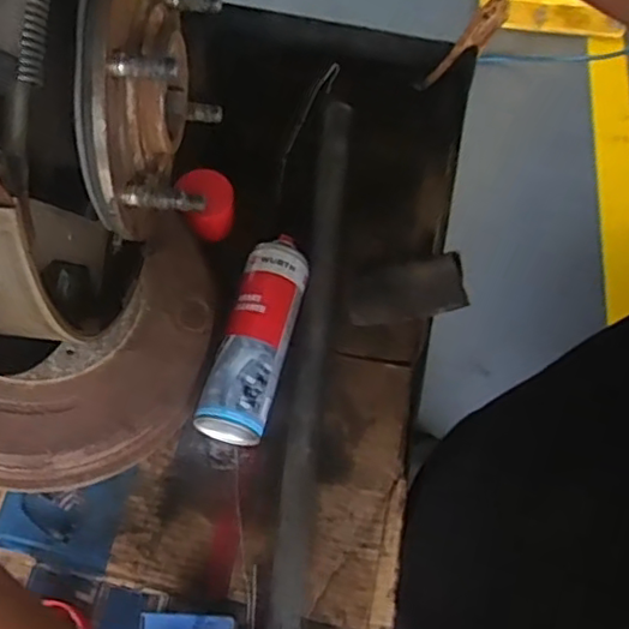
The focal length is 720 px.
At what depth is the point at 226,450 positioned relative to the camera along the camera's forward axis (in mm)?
701

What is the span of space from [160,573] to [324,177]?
0.459 meters

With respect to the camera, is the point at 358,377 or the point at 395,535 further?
the point at 358,377

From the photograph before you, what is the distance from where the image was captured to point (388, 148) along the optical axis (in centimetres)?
85.7

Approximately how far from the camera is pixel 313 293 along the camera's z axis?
768mm

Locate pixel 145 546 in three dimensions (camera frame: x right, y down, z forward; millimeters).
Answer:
(-156, 215, 660)

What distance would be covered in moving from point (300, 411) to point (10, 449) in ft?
0.859

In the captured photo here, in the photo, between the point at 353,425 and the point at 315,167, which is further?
the point at 315,167

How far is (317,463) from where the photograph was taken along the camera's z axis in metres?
0.678

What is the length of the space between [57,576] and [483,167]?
1.375 m

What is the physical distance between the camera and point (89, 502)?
26.31 inches

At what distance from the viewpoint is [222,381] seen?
666 mm

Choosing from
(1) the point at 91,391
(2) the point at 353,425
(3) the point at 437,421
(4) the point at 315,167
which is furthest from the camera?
(3) the point at 437,421

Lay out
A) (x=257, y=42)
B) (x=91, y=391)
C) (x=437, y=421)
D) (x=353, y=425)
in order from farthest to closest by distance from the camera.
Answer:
(x=437, y=421)
(x=257, y=42)
(x=353, y=425)
(x=91, y=391)

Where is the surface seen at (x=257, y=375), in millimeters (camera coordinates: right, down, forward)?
(-53, 57, 674)

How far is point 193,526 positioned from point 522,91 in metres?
1.360

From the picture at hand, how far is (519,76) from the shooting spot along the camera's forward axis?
1655 mm

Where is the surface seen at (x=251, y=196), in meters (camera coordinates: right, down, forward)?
(-0.071, -0.133, 0.817)

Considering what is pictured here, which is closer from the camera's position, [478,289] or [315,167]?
[315,167]

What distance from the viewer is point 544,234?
176.3 cm

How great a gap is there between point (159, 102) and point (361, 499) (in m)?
0.436

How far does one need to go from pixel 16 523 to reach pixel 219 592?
7.81 inches

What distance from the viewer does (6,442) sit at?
0.593 metres
